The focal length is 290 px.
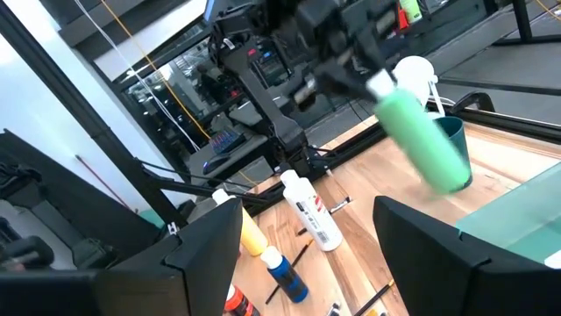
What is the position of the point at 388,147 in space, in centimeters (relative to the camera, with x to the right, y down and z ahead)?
(25.9, -2.6, 71.2)

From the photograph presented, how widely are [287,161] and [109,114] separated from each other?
339.7 cm

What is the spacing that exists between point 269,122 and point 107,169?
3262 millimetres

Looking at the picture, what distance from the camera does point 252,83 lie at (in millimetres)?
692

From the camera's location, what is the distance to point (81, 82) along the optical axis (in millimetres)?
3220

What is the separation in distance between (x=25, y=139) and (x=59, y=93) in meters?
3.26

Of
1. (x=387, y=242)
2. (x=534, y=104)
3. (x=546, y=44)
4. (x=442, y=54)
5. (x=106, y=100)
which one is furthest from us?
(x=442, y=54)

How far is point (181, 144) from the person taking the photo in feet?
12.23

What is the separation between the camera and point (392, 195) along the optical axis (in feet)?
1.80

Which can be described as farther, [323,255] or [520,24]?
[520,24]

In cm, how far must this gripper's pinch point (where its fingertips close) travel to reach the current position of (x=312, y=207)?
37.4

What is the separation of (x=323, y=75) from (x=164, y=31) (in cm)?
377.1

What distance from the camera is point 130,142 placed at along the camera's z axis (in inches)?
136.57

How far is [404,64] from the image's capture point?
663 mm

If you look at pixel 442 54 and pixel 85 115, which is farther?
pixel 442 54

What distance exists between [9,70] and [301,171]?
11.800 feet

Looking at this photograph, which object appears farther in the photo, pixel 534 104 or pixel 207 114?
pixel 207 114

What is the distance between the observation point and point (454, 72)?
3.13m

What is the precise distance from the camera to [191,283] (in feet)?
0.20

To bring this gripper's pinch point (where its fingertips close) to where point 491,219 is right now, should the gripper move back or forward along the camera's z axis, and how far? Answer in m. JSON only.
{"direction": "forward", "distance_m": 0.227}

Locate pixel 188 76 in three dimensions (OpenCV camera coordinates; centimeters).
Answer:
(-123.2, -102.4, 358.9)

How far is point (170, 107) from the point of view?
3618 mm

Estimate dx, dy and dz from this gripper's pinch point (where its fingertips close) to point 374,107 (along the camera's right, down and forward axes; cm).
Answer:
(9.9, -8.0, 24.0)

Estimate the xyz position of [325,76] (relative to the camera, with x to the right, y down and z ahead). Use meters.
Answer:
(0.051, -0.103, 0.364)

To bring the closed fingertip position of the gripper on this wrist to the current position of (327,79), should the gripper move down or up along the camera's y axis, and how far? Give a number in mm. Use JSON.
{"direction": "up", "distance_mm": 119}

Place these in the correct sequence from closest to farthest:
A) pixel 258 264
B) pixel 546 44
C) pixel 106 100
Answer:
1. pixel 258 264
2. pixel 546 44
3. pixel 106 100

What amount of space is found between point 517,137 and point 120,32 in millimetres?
3999
